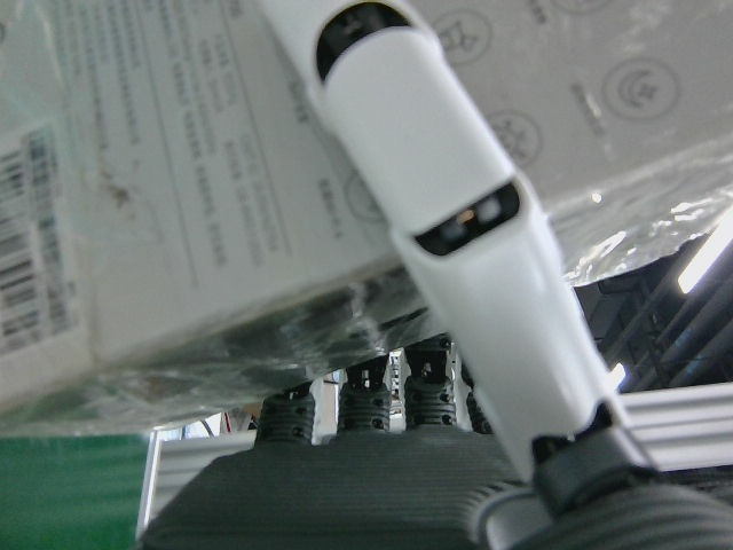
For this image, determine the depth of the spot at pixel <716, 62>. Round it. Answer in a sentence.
The z-distance from the camera to the spot at pixel <716, 62> is 10 cm.
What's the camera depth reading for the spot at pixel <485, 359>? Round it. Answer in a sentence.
The spot at pixel <485, 359> lies at roughly 9 cm from the camera.
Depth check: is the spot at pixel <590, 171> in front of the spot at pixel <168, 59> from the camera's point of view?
Yes.
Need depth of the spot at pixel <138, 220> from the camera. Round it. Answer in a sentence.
The spot at pixel <138, 220> has a depth from the camera of 12 cm.
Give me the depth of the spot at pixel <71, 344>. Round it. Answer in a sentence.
The spot at pixel <71, 344> is at a depth of 12 cm.
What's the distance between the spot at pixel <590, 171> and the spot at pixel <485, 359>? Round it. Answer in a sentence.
The Euclidean distance from the spot at pixel <590, 171> to the spot at pixel <485, 359> measures 4 cm.
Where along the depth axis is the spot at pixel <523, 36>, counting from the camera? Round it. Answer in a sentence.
The camera depth at the spot at pixel <523, 36> is 11 cm.
